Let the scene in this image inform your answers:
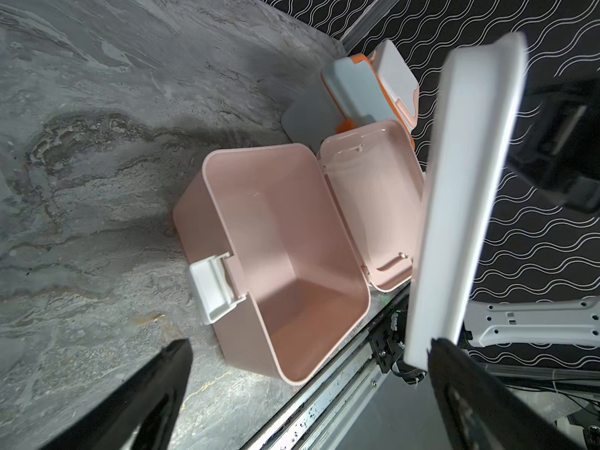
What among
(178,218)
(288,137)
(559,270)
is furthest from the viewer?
(559,270)

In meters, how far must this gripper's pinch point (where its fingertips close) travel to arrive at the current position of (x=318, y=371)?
0.35

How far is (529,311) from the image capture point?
1.184 ft

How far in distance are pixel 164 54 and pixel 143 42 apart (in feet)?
0.09

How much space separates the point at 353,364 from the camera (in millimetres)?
443

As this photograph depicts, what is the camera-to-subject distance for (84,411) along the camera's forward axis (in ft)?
0.78

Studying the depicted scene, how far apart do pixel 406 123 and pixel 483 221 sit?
0.45 metres

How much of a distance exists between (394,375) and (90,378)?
0.48 meters

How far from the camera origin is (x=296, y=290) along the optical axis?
0.41 m

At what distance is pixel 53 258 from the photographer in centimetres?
24.8

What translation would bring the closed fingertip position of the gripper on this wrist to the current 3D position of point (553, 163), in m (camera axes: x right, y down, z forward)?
(0.165, -0.085, 0.061)

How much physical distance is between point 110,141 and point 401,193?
0.41m

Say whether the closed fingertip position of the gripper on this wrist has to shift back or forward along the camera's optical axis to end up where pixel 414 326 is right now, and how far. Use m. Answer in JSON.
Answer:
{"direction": "forward", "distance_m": 0.093}

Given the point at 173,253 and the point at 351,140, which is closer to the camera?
the point at 173,253

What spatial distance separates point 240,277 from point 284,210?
190 mm

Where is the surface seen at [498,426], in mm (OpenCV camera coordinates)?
(50, 48, 63)

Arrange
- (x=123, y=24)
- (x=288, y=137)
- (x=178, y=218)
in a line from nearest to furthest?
(x=178, y=218) → (x=123, y=24) → (x=288, y=137)

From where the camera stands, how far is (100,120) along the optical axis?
0.986ft

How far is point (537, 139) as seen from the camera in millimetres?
162

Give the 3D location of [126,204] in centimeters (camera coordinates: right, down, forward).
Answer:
(-19.6, -2.2, 29.5)

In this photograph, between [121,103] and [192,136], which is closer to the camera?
[121,103]

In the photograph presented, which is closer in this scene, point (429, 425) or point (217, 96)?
point (217, 96)

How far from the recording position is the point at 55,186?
0.26 m

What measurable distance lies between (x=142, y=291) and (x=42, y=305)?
73mm

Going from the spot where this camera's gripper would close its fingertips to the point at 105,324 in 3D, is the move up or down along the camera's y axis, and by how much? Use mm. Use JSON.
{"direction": "down", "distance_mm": 44}

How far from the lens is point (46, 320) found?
236mm

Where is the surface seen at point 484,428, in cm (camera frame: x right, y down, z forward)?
(5.4, 5.6, 7.3)
